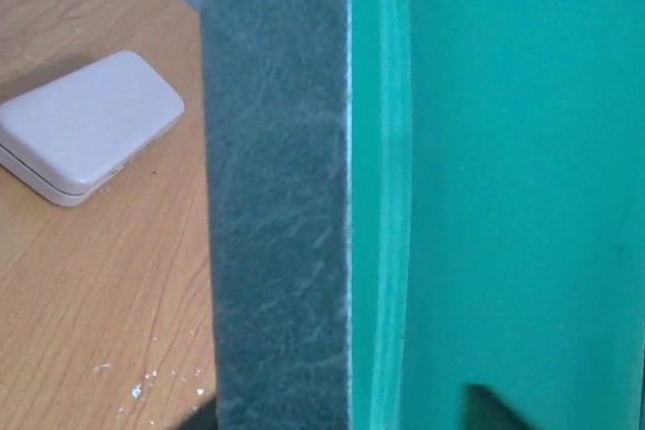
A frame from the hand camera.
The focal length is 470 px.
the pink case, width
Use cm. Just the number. 7
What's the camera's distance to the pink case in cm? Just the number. 31
